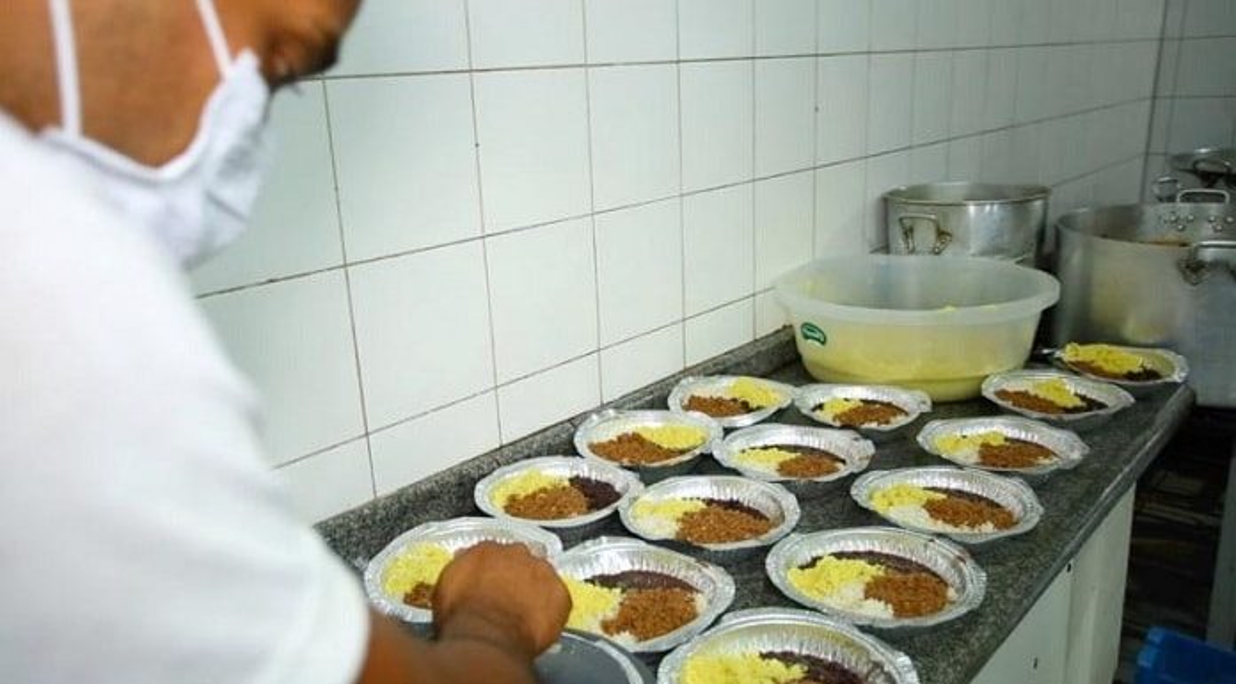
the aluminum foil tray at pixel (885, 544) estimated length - 0.23 metres
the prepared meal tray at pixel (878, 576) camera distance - 1.38 metres
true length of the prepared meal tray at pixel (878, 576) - 0.22 metres
